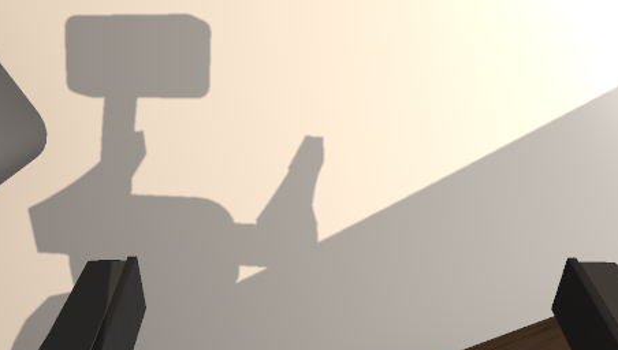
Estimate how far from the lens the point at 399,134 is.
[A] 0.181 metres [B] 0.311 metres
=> [B]
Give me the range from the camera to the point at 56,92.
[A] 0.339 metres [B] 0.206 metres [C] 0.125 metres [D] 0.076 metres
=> [A]
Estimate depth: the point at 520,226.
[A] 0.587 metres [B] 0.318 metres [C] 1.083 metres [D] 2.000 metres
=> [B]
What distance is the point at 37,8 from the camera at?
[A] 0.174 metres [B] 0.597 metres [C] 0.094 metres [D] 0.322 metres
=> [D]
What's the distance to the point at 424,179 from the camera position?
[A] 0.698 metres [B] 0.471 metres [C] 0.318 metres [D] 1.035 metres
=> [C]
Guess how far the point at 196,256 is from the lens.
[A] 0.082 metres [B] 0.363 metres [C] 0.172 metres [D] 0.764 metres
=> [B]
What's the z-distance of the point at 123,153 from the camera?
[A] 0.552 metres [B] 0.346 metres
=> [B]
